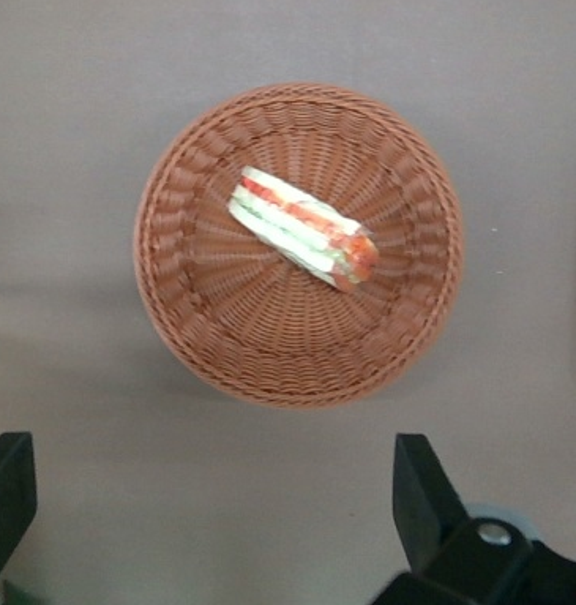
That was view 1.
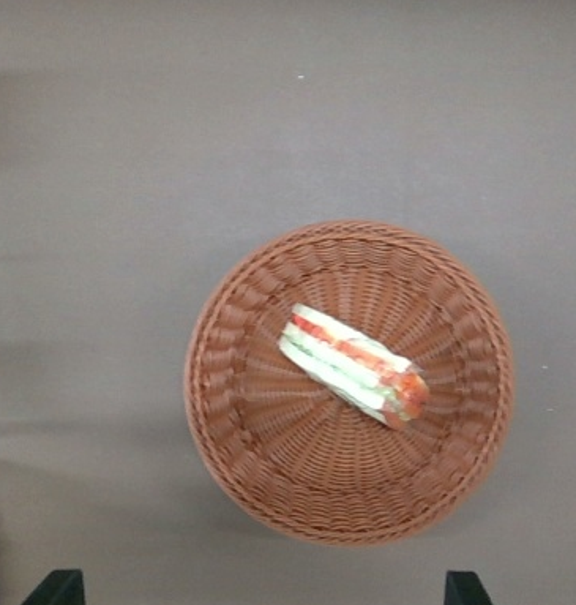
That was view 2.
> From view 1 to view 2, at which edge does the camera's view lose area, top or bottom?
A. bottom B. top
A
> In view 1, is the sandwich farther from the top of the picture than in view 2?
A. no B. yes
A
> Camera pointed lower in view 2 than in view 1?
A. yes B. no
B
